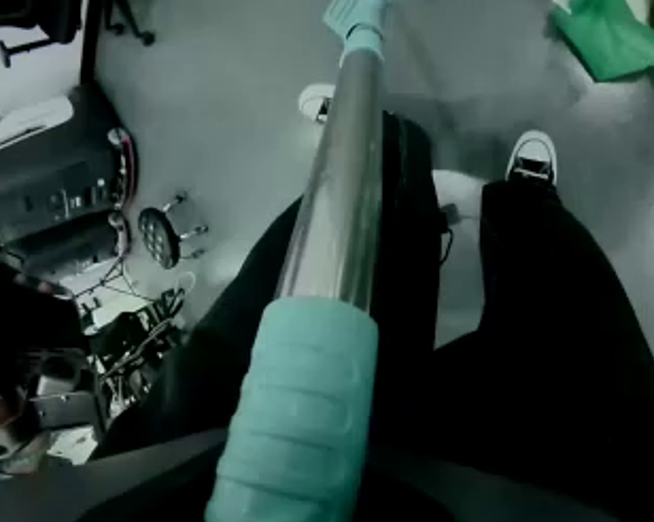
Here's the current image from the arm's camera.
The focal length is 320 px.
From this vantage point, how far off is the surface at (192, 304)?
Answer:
~2.05 meters
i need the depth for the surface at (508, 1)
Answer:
~0.54 meters
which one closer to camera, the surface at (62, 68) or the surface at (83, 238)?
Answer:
the surface at (62, 68)
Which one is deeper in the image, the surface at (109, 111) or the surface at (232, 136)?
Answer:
the surface at (109, 111)
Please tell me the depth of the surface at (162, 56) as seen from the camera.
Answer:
~1.20 meters
